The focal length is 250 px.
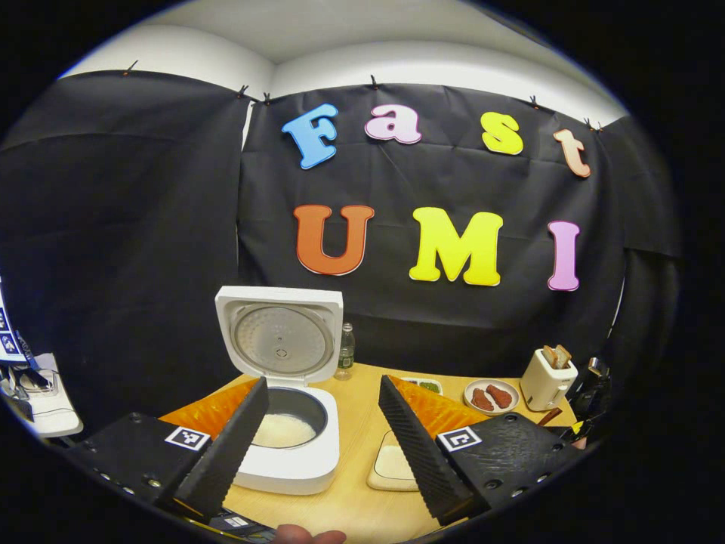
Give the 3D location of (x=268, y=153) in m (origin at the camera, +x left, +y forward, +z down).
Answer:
(0.397, 0.885, -0.598)

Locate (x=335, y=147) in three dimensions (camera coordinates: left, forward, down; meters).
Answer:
(0.092, 0.839, -0.562)

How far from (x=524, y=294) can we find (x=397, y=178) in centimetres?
65.9

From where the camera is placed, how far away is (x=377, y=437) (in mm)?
427

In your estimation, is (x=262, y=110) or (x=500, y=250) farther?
(x=262, y=110)

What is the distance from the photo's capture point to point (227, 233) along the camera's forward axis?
0.84 meters

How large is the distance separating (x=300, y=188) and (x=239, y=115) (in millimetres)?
561

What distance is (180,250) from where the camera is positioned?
26.18 inches

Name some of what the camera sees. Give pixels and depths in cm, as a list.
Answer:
- white rice cooker (285, 453): 24.2 cm

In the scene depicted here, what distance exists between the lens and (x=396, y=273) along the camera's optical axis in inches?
33.40

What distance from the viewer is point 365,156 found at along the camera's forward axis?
2.702 ft

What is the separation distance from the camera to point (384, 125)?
783 mm

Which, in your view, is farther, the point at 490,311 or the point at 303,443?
the point at 490,311

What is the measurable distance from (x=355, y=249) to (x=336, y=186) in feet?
0.94

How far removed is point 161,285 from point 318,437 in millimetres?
732

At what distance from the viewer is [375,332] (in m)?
0.87

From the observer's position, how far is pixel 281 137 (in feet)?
2.87

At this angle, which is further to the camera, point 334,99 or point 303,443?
point 334,99
